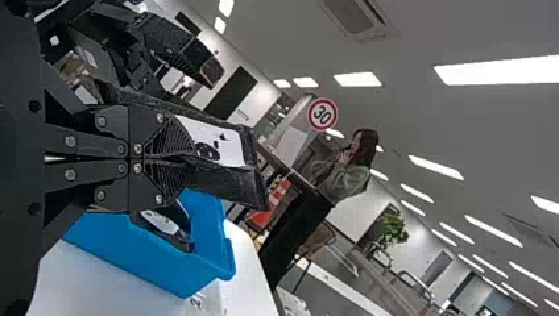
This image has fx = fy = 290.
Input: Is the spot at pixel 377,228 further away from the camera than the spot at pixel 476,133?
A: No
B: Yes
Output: B
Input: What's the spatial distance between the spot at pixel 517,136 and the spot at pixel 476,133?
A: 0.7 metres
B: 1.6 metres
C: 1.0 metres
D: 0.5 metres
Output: D
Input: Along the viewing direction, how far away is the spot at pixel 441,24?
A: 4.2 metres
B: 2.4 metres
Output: B
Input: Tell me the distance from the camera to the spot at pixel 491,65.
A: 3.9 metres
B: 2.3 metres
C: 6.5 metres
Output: B
